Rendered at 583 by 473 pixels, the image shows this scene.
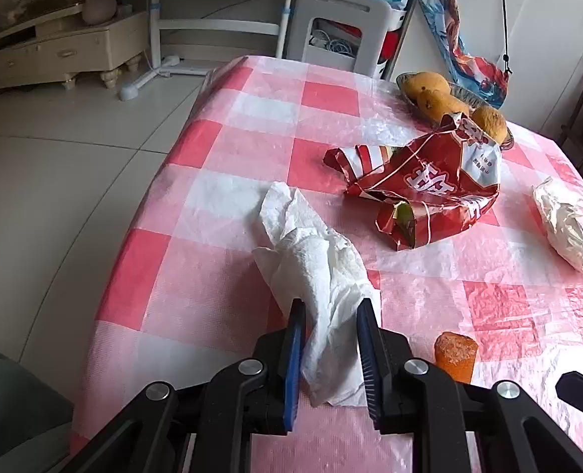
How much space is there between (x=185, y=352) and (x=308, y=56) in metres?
1.193

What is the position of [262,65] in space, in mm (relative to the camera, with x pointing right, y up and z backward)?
(-37, 189, -304)

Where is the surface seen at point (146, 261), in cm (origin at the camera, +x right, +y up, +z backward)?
(-7.5, -1.3, -14.5)

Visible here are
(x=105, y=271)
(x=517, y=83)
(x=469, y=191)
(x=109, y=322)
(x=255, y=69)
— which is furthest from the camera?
(x=517, y=83)

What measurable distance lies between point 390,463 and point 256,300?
9.7cm

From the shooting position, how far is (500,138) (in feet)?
0.869

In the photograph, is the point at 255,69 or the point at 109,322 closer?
the point at 109,322

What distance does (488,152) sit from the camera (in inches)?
7.42

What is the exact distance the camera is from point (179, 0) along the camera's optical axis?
40.38 inches

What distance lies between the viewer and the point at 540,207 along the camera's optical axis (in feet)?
0.646

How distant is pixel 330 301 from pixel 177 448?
0.246ft

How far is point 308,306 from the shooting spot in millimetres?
113

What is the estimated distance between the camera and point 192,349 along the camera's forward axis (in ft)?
0.403

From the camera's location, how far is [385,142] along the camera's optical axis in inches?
9.70

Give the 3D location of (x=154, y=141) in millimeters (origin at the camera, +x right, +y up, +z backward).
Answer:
(-457, 306, -905)

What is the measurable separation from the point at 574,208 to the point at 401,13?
1.018m

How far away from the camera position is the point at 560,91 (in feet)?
2.822

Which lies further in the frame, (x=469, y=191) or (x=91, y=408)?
(x=469, y=191)

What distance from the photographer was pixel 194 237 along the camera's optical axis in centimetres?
15.9

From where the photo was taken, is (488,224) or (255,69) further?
(255,69)

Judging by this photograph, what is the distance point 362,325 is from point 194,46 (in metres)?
1.577

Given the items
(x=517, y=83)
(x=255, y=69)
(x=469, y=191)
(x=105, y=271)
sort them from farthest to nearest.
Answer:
(x=517, y=83) > (x=105, y=271) > (x=255, y=69) > (x=469, y=191)

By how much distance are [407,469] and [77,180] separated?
100.4 cm
